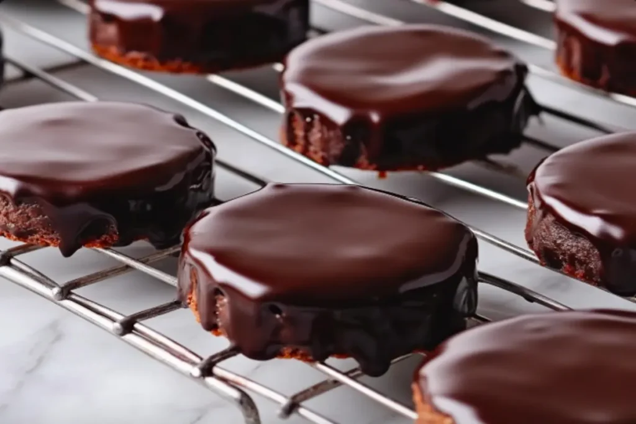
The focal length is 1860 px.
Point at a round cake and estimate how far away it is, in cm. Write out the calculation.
Position in the image: (328, 275)
Edge pixels: (181, 267), (476, 280)
Size in the image = √((476 − 181)² + (280 − 267)²) = 295 px
Physical size ≈ 6.4 cm
Depth = focal length × physical size / size in the image = 1860 × 6.4 / 295 = 40.4 cm
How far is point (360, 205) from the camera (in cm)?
42.8
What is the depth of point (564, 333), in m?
0.38
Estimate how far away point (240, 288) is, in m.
0.40
